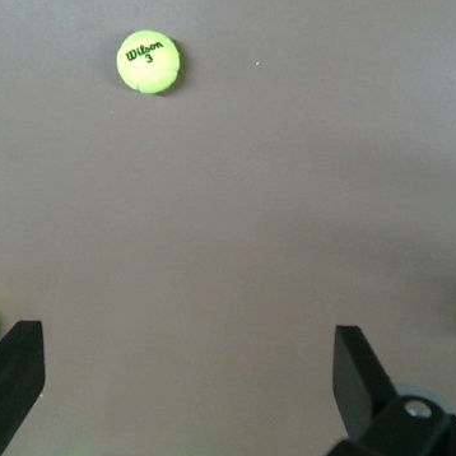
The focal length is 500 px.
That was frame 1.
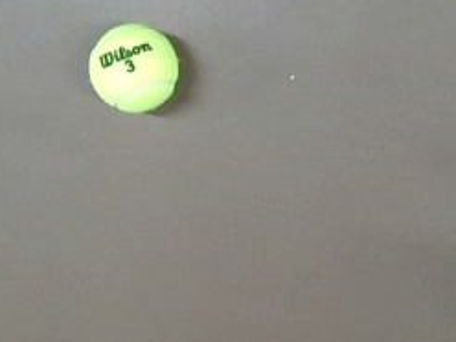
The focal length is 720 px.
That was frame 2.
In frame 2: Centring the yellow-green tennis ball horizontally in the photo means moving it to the right.
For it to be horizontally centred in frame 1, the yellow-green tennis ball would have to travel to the right.
